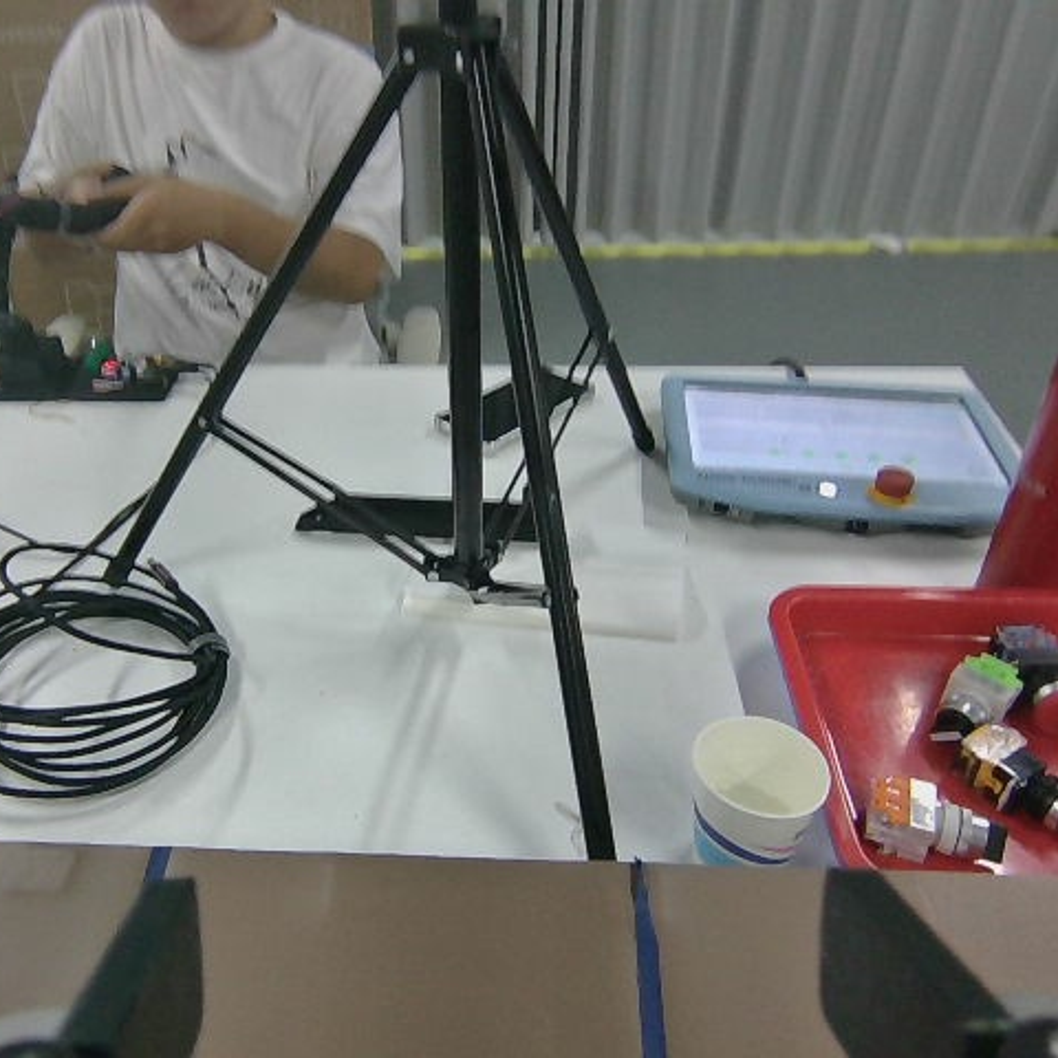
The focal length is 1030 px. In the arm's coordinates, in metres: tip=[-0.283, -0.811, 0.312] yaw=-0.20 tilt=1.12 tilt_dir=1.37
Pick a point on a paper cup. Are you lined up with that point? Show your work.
Paper cup: pixel (761, 796)
Where the gripper would land if lowered straight down: below the image
Error right in the image ≈ 0.156 m
Error up in the image ≈ 0.274 m
Image right, in the arm's axes = (cos(yaw), sin(yaw)) = (cos(-0.20), sin(-0.20)) = (0.980, -0.199)
Image up, in the arm's axes = (-sin(yaw), cos(yaw)) = (0.199, 0.980)
Move = error right × image right + error up × image up = 0.156 × (0.980, -0.199) + 0.274 × (0.199, 0.980) = (0.207, 0.237) m
Target = tip + move = (-0.283, -0.811) + (0.207, 0.237) = (-0.076, -0.574) m
Distance to move = √(0.207² + 0.237²) = 0.315 m
Lined up (within 0.02 m)? 0.315 ≥ 0.02, so no
